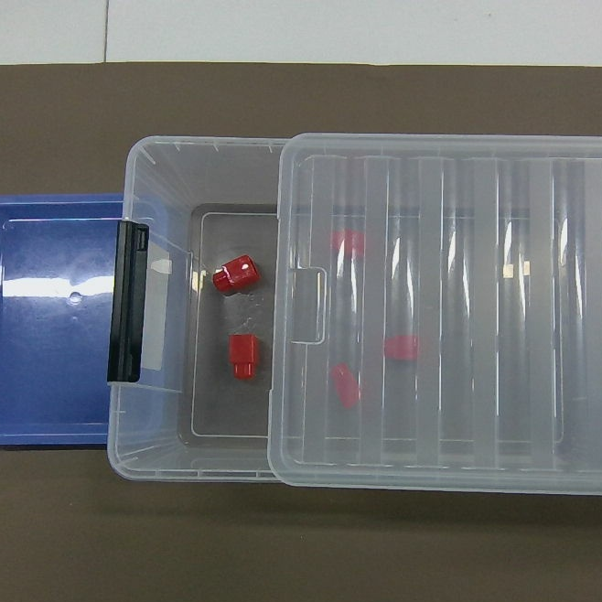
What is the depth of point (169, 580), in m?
0.818
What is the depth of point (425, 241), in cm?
69.6
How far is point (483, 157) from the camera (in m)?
0.703
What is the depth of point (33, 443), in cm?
81.8
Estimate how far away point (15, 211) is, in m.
0.852
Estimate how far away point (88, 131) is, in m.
0.887
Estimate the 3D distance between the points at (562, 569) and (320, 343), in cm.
44.8
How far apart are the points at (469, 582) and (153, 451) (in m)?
0.447
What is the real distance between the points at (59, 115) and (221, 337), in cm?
39.5
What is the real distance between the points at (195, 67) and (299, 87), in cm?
15.2
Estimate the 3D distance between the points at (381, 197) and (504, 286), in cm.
16.9
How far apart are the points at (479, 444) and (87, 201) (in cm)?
60.5
